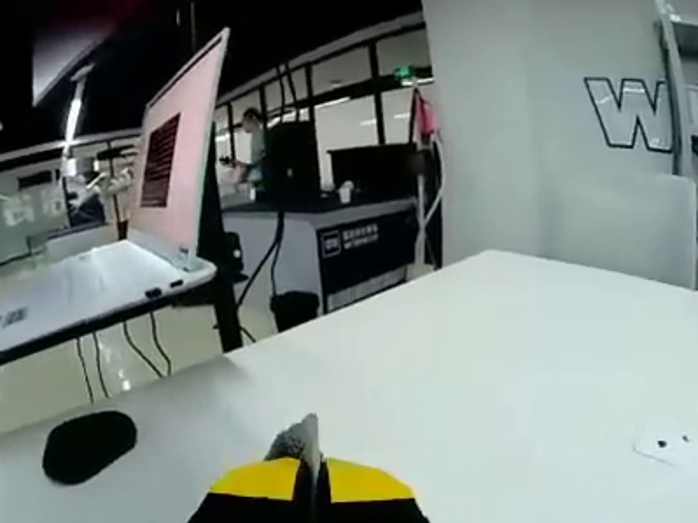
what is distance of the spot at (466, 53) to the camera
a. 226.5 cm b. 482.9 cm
a. 226.5 cm
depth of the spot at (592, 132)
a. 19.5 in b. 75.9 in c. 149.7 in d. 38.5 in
b. 75.9 in
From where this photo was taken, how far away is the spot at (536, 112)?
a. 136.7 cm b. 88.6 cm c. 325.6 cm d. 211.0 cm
d. 211.0 cm
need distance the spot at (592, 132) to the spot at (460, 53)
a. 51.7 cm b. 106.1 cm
b. 106.1 cm
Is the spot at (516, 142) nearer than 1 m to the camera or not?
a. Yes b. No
b. No
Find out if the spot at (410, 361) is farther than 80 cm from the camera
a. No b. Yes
a. No
